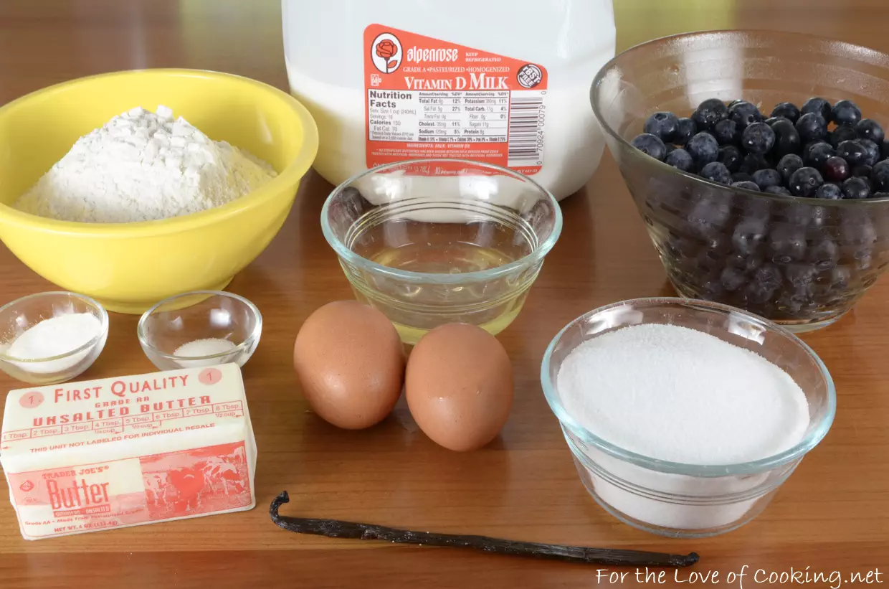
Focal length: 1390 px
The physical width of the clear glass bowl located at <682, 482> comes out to 0.099 meters.
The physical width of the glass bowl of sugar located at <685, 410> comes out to 0.108 meters.
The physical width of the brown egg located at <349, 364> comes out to 0.043 meters.
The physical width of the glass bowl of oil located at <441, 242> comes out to 0.107 meters.
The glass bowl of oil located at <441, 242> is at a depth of 0.669 meters.
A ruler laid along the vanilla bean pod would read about 0.155 meters.
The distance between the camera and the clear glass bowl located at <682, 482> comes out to 0.497 meters.
